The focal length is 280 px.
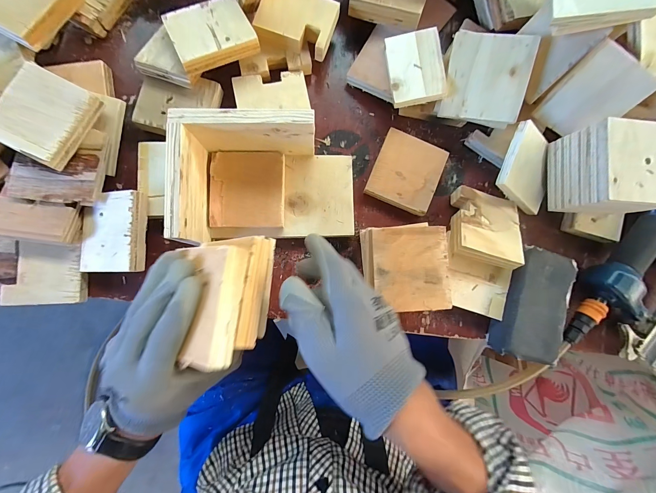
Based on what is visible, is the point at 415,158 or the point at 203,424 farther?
the point at 203,424

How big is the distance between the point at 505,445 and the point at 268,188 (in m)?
0.345

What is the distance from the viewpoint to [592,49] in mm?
308

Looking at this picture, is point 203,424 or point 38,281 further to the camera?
point 203,424

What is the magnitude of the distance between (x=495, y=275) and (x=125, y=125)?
502 mm

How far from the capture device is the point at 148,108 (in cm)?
34.1

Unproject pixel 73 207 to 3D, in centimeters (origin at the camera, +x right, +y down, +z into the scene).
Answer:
(-29.2, -4.5, 32.1)

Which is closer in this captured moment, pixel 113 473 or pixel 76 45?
pixel 113 473

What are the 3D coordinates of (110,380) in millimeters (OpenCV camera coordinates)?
(-167, 103, 216)

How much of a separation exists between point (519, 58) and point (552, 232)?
22.5 cm

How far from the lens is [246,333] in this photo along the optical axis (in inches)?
8.76

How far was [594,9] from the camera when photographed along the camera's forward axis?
28.0 cm

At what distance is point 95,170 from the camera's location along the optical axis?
319mm

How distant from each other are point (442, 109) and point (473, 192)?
11.2cm

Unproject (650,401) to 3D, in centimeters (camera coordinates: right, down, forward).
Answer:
(59.9, 28.8, 52.2)

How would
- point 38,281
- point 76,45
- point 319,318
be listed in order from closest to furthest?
point 319,318, point 38,281, point 76,45

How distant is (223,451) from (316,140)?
433 millimetres

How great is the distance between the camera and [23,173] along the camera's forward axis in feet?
1.022

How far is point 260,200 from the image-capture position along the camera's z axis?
33.2 cm

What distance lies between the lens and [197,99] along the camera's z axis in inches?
13.74

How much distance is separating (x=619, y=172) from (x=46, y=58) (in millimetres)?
693

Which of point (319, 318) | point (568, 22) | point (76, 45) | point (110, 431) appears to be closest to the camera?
point (319, 318)

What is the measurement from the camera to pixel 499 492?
218mm
